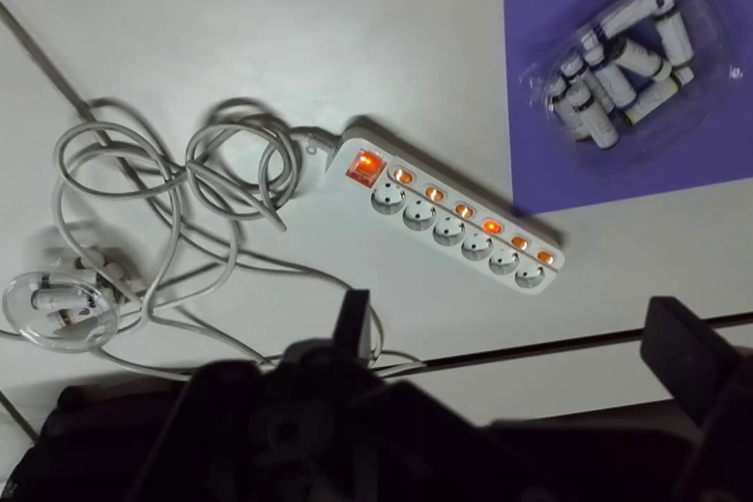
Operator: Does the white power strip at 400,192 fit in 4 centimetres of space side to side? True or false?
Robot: False
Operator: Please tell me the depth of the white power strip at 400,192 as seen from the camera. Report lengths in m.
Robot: 0.58
